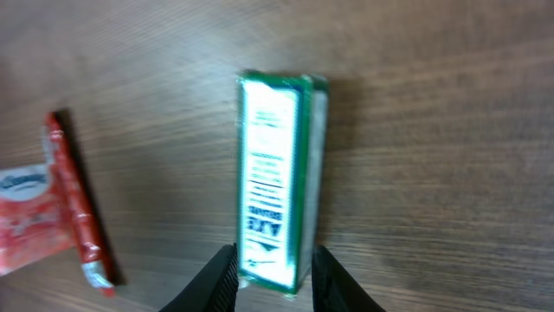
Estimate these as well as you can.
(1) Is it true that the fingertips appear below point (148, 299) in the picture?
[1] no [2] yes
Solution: [1]
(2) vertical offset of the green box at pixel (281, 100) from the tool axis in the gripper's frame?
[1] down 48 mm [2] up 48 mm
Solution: [2]
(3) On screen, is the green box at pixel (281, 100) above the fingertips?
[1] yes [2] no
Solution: [1]
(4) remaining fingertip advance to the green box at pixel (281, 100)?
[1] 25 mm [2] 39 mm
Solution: [1]
